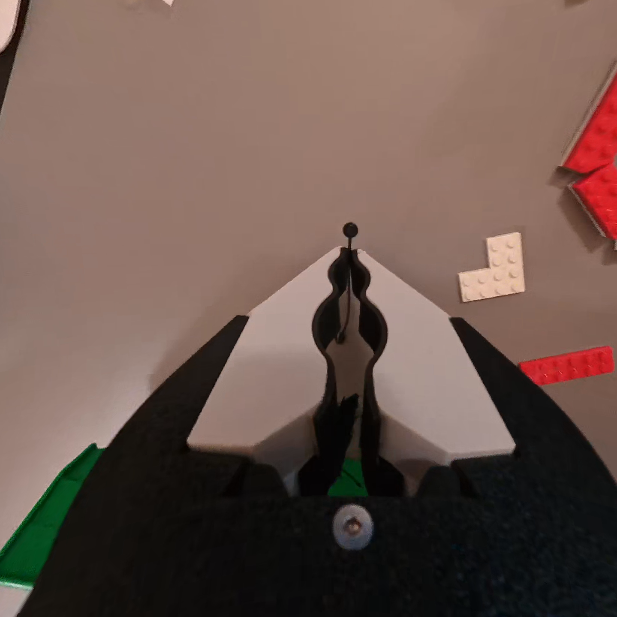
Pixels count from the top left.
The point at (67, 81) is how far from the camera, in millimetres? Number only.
179
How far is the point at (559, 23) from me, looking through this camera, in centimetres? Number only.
12.7
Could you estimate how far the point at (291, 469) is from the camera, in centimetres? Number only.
7.7
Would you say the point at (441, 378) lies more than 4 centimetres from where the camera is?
Yes
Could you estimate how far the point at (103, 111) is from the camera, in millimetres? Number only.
181
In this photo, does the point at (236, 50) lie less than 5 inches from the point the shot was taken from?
No
